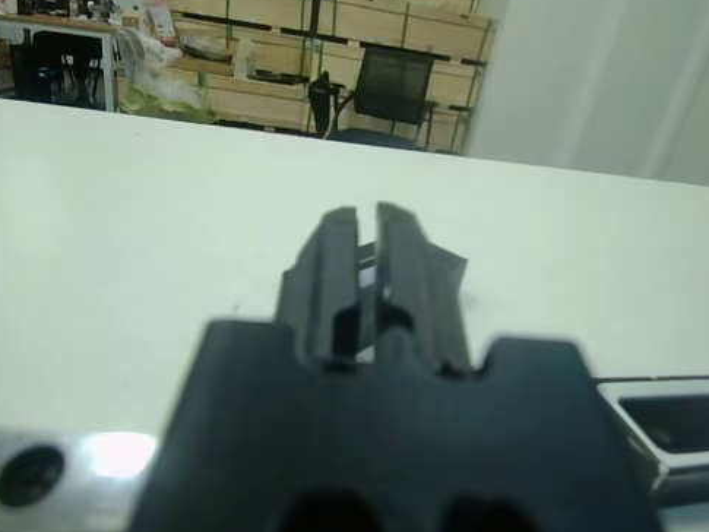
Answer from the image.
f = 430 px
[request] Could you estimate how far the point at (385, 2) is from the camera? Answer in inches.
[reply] Roughly 88.1 inches from the viewpoint.
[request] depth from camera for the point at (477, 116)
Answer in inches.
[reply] Estimated at 90.9 inches.
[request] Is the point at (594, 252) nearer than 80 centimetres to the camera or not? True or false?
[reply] true
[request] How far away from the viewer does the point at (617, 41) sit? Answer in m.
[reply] About 1.970 metres.
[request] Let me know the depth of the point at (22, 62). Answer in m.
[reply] 2.501 metres, roughly.
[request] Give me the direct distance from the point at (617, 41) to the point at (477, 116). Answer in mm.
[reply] roughly 711 millimetres
